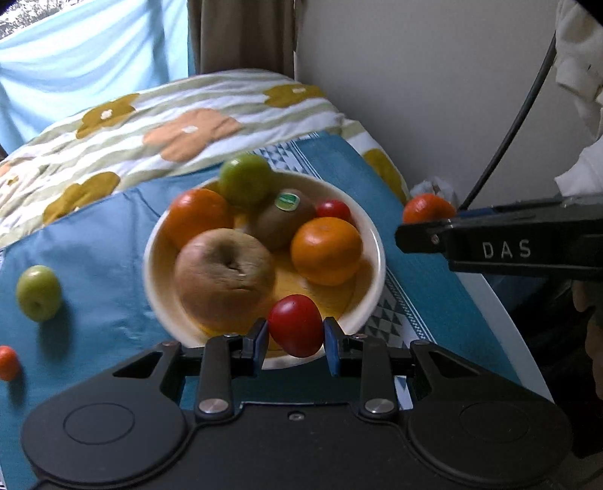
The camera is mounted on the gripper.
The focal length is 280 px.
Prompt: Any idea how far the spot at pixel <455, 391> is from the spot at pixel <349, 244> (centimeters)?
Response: Approx. 15.6 centimeters.

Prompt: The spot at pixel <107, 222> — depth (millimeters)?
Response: Approx. 271 millimeters.

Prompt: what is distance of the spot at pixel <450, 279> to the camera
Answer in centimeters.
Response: Approx. 24.4 centimeters.

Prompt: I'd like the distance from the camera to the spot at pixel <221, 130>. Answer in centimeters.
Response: Approx. 72.0 centimeters.

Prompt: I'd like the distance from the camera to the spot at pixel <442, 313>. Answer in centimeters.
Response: Approx. 22.9 centimeters.

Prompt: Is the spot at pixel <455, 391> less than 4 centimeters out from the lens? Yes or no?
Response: No.

